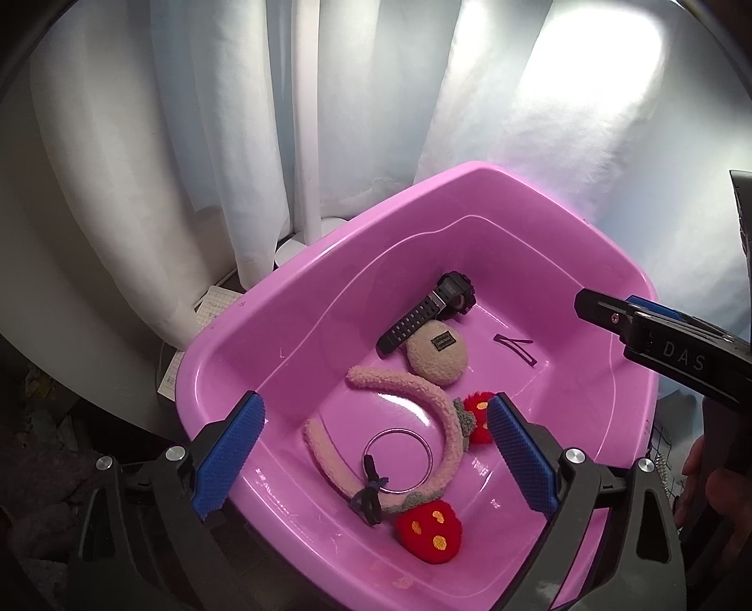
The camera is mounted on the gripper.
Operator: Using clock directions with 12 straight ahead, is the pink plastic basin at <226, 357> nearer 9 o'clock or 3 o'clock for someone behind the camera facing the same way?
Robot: 9 o'clock
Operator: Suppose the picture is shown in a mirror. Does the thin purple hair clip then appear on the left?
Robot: Yes
